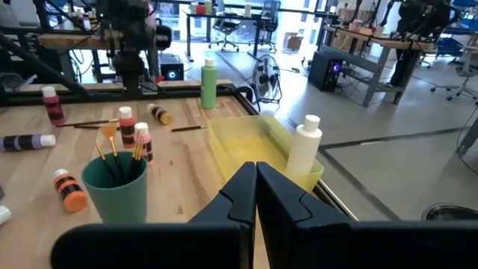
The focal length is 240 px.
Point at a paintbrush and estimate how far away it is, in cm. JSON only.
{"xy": [112, 174], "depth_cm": 37.3}
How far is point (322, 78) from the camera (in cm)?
348.9
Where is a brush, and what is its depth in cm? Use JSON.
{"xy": [93, 122], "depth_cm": 67.2}
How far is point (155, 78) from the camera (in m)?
0.925
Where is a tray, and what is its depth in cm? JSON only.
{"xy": [251, 138], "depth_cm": 67.8}
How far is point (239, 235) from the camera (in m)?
0.035
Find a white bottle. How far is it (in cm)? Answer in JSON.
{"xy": [308, 135], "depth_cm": 44.9}
